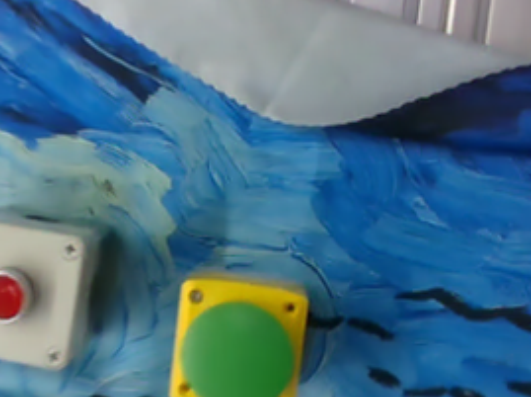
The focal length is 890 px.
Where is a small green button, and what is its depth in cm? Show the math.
Position in the image: (237, 344)
Opposite edges: (182, 358), (293, 358)
Size in the image = 293 - 182 = 111 px
True size ≈ 5.8 cm
Distance = focal length · true size / size in the image = 890 · 5.8 / 111 = 46.5 cm
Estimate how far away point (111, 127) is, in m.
0.538
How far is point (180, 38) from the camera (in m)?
0.525
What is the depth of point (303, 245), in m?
0.536
